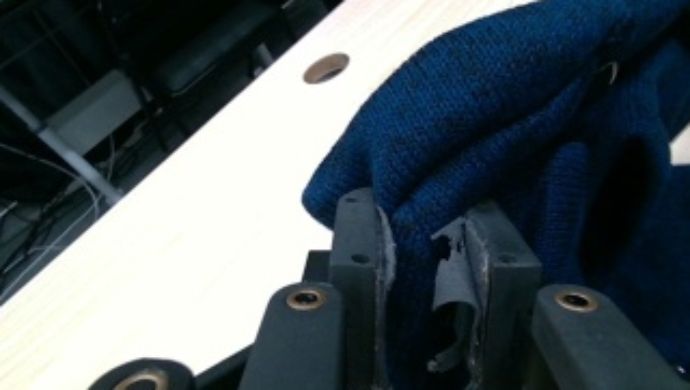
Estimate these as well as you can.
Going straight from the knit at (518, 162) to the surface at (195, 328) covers 265 millimetres.
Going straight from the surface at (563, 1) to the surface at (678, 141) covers 188 millimetres.
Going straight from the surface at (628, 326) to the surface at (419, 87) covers 73 millimetres.
